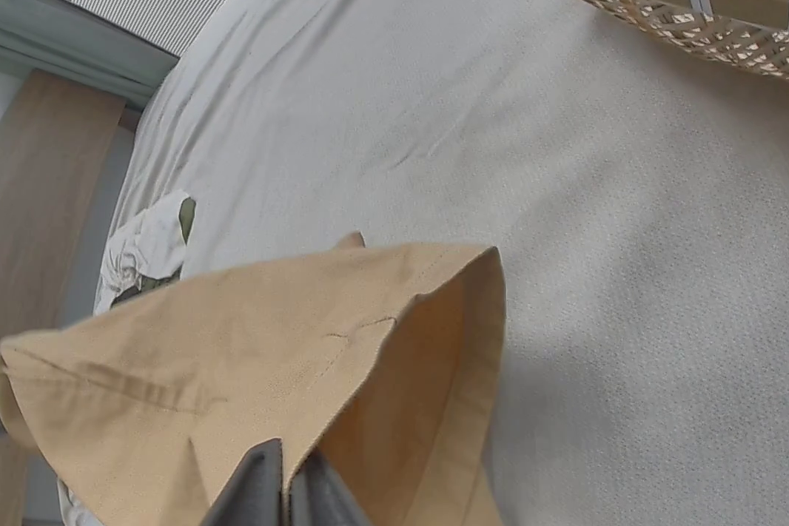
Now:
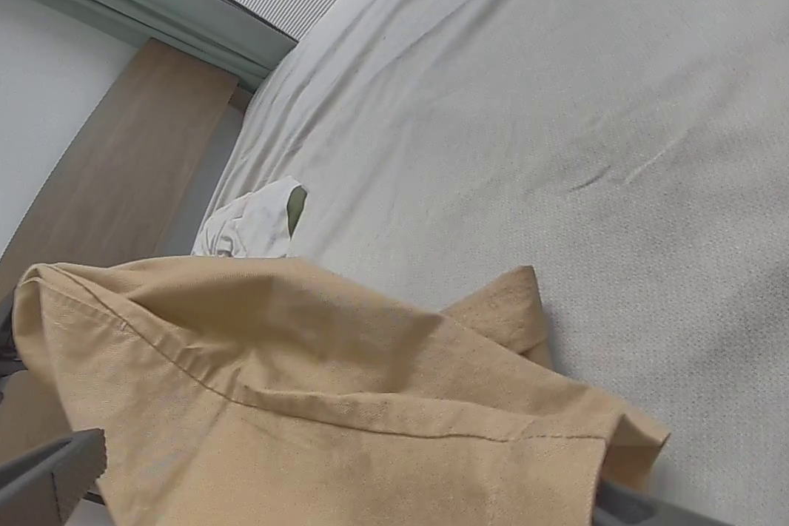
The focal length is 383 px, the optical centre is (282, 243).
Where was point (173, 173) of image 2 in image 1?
[72, 200]
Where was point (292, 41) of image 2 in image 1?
[174, 57]
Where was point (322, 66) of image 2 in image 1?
[201, 81]
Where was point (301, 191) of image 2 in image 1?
[190, 202]
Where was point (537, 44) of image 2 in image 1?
[366, 49]
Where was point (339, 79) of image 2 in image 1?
[215, 93]
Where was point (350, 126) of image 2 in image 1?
[226, 136]
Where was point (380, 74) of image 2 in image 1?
[248, 86]
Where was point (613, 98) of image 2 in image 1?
[420, 88]
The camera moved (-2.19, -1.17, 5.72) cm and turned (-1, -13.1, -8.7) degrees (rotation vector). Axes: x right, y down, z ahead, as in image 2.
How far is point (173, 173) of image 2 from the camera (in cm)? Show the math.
Same point in image 1: (72, 200)
Lens distortion: too large to triangulate
Depth ≈ 119.8 cm
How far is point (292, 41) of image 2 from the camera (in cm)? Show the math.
Same point in image 1: (174, 57)
Lens distortion: too large to triangulate
Depth ≈ 126.6 cm
